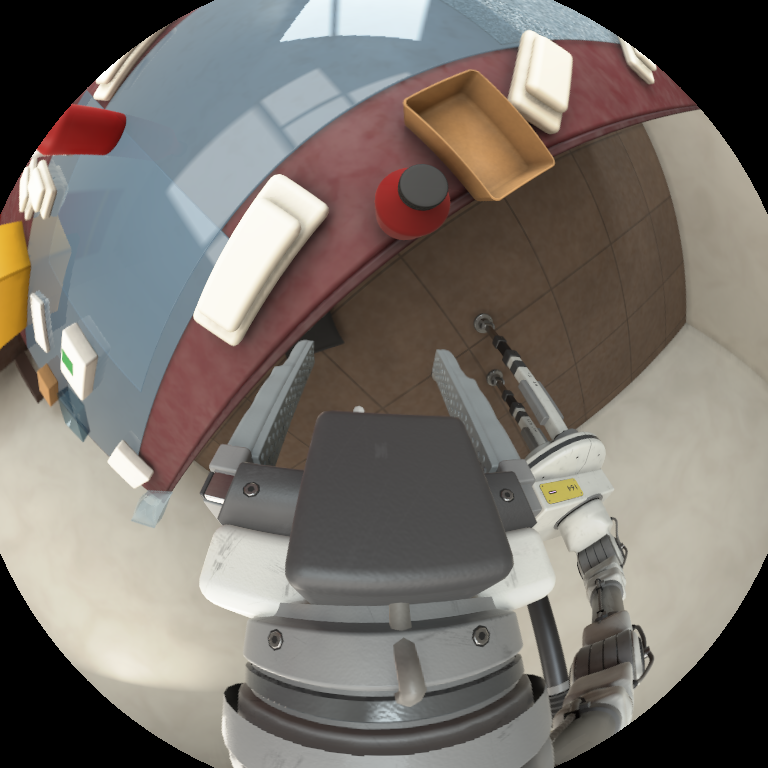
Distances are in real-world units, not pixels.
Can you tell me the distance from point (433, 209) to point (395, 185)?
3.6 cm

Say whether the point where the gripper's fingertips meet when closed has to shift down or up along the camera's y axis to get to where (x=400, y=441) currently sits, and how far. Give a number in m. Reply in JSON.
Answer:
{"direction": "down", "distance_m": 0.029}

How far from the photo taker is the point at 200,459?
5.230 feet

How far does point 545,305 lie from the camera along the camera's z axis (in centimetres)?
106.5

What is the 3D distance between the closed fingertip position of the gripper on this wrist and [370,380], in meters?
1.10

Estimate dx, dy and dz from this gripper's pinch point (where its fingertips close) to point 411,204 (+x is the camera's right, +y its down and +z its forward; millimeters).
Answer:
(25, -103, -27)

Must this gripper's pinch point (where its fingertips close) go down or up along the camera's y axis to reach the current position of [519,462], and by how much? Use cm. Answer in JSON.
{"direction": "down", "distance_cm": 4.8}

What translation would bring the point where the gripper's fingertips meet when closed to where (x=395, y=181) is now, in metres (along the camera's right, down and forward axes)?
(0.015, -0.144, -0.010)

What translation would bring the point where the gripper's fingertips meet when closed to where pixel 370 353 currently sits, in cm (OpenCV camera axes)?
(-5.8, -12.5, 101.9)

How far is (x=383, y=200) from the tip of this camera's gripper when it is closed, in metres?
0.14

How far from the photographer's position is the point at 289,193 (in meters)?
0.22

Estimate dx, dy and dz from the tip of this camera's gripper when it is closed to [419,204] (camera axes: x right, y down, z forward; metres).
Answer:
(0.030, -0.101, -0.029)

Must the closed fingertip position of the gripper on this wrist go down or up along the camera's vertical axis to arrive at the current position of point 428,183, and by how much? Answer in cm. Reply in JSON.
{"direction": "up", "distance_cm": 11.5}

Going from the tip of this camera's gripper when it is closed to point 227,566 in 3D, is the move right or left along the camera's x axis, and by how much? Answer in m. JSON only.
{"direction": "left", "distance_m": 0.026}

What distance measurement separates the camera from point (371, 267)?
30.5 cm

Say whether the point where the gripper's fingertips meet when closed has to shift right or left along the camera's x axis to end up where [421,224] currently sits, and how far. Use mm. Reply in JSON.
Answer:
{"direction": "right", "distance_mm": 38}

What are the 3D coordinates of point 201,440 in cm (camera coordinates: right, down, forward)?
(-41.9, 13.0, 46.6)

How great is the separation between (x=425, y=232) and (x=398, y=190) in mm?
61

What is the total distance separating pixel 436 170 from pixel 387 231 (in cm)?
12.0

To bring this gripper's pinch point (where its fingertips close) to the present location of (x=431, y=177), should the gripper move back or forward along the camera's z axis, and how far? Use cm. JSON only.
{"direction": "back", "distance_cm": 4.0}
